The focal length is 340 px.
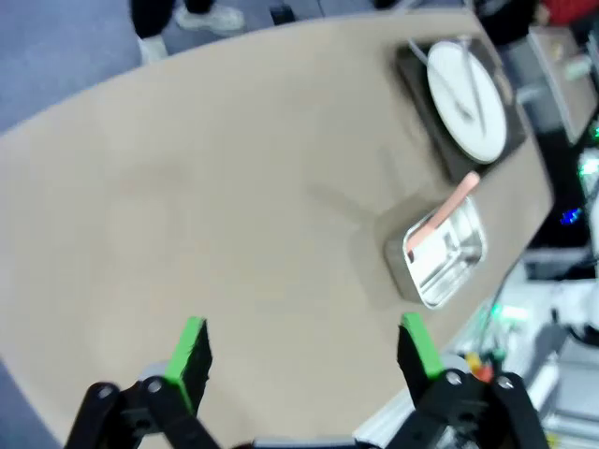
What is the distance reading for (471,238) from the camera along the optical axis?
21.52 inches

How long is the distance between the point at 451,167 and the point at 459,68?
24.1 centimetres

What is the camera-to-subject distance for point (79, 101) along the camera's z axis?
329 millimetres

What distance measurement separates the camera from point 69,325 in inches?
12.12

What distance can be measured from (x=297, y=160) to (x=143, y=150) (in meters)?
0.20

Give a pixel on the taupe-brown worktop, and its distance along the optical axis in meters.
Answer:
(214, 205), 0.397 meters

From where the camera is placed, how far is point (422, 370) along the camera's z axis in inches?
3.95

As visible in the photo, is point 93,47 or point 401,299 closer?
point 401,299

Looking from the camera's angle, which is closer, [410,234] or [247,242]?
[247,242]

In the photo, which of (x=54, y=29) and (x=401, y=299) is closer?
(x=401, y=299)

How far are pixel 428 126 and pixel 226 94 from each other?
0.36 metres

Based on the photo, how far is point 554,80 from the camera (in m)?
1.23

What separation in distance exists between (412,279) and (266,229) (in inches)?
8.44

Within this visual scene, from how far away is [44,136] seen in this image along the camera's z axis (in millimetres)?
309

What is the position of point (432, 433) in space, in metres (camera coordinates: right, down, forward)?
(0.034, 0.052, 0.071)

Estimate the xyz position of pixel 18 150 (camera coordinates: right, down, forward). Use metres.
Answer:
(-0.329, -0.093, 0.293)

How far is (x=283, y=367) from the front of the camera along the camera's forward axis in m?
0.41

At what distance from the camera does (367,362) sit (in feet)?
1.54
